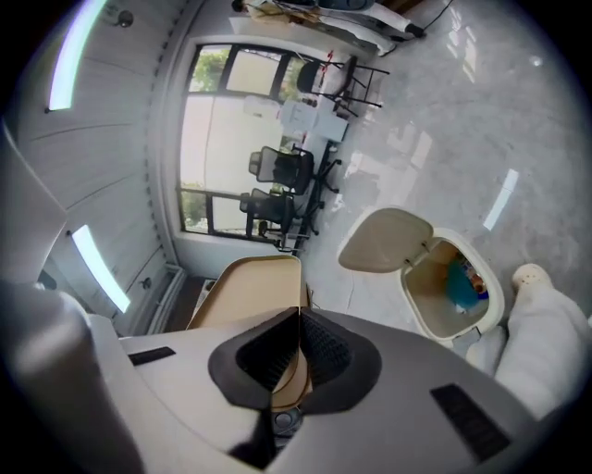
The z-distance from the camera to pixel (x=372, y=193) is 1.02 meters.
The z-distance from the camera to pixel (x=213, y=173) is 1.98 meters.
The z-distance from the camera to pixel (x=190, y=138) is 1.61 meters.
The z-distance from the camera to pixel (x=250, y=215) is 2.12 meters.
